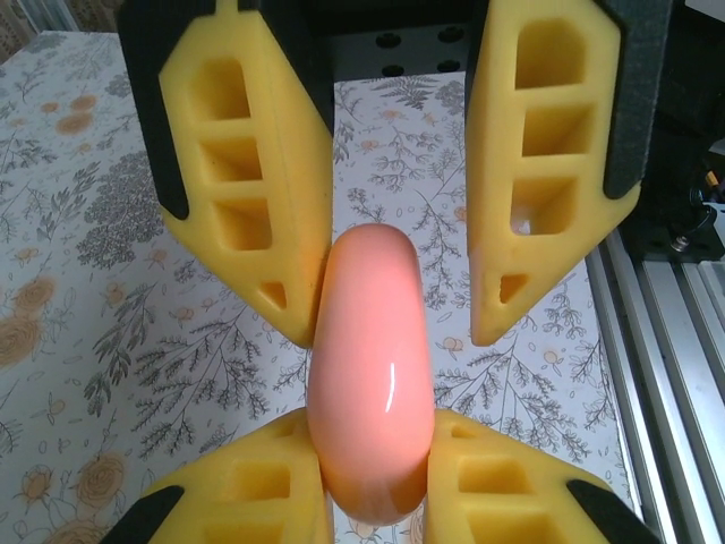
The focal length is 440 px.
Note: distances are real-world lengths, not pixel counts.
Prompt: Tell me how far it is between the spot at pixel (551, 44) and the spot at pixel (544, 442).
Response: About 0.258 m

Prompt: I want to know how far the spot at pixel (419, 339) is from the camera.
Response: About 0.077 m

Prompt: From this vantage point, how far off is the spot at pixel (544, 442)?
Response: About 0.271 m

